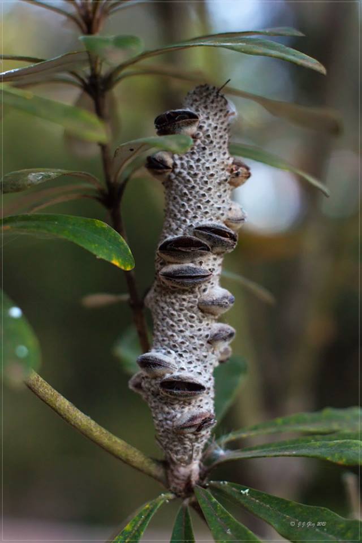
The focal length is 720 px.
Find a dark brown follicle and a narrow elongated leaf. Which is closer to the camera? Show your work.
Dark brown follicle: at (182, 249), depth ≈ 22.4 cm
Narrow elongated leaf: at (267, 103), depth ≈ 27.2 cm
Comparison: 22.4 < 27.2
Closer: dark brown follicle
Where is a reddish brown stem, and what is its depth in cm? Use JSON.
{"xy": [116, 210], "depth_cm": 24.9}
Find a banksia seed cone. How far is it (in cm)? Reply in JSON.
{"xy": [190, 283], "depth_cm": 22.6}
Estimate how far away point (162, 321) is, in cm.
23.7
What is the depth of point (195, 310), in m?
0.235
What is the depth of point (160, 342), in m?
0.236
